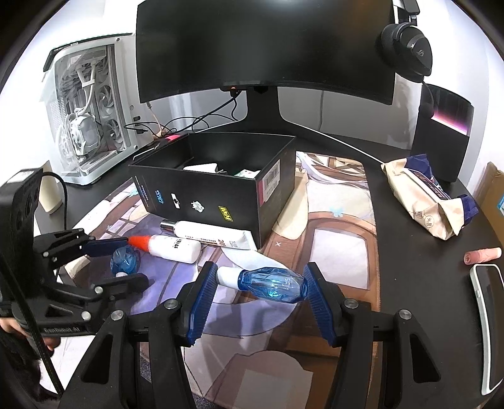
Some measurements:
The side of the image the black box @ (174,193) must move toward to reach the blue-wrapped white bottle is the right.
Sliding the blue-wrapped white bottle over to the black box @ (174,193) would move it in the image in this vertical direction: up.
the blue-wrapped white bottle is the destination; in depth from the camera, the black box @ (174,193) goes closer
